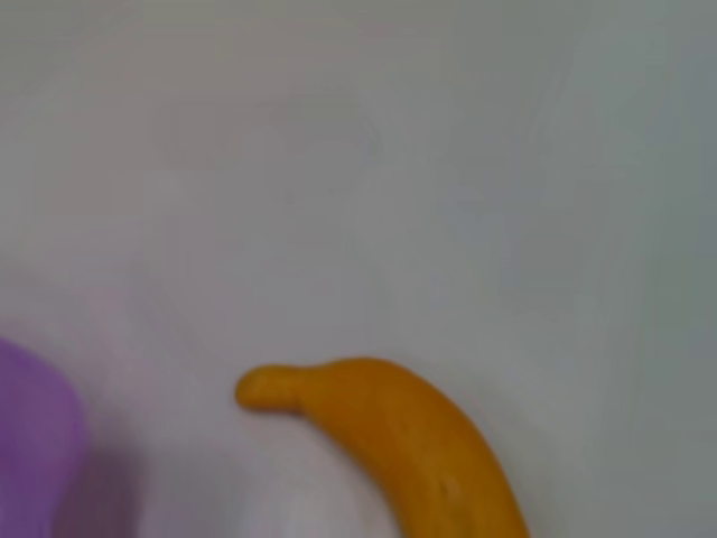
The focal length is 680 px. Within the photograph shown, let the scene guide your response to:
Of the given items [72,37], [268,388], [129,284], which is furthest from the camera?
[72,37]

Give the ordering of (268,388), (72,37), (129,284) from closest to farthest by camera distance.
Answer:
(268,388) → (129,284) → (72,37)

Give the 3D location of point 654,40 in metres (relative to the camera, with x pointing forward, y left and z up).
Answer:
(0.353, -0.149, 0.119)

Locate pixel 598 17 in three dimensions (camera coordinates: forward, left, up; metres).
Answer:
(0.363, -0.123, 0.134)

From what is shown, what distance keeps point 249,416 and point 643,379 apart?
0.495 feet

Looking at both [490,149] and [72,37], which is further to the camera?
[72,37]

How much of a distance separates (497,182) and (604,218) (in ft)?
0.16

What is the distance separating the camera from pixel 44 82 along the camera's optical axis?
1.137ft

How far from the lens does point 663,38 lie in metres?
0.35

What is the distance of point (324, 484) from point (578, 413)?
9.8 centimetres

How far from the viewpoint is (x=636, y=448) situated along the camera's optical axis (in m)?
0.25

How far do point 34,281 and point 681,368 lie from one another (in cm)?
26.4

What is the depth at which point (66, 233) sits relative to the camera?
29.9 centimetres

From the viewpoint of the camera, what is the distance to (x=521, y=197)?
0.997 ft

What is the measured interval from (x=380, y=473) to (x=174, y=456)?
0.08 m

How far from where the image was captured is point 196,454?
250 mm

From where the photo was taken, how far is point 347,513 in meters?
0.24

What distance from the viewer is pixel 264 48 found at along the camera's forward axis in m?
0.35

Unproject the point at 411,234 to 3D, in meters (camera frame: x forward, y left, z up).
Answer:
(0.295, -0.020, 0.016)

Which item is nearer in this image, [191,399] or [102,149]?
[191,399]

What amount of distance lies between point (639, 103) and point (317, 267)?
0.18 m

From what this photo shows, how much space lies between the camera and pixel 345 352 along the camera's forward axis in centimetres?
26.8

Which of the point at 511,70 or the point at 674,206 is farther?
the point at 511,70
